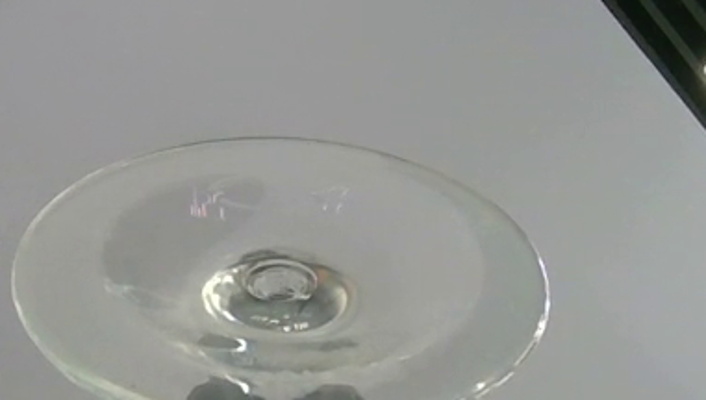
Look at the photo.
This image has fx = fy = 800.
Please determine how far apart the point at 534,126 and the point at 13,163 are. Measure in m. No need to be exact. Just the number. Answer: 0.48
The point at 13,163 is how far from the camera, in m? No need to be exact. Just the number. Answer: 0.73
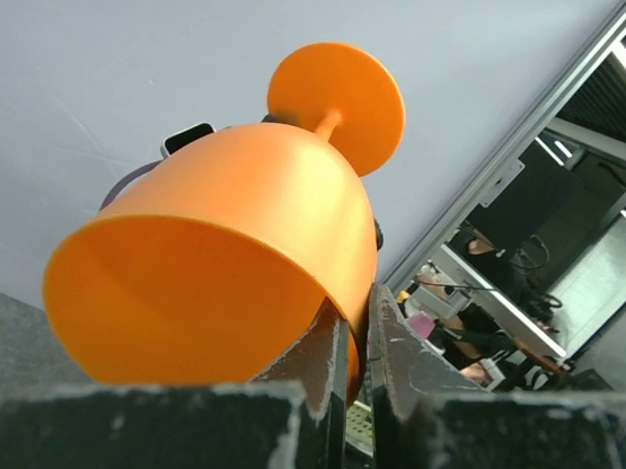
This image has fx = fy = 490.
Please determine how far apart the point at 270,45 and the point at 278,301 are. Measure in m. No need to be exact. Just the number. Answer: 0.58
The point at 278,301 is how far from the camera, in m? No need to be exact. Just the number. Answer: 0.18
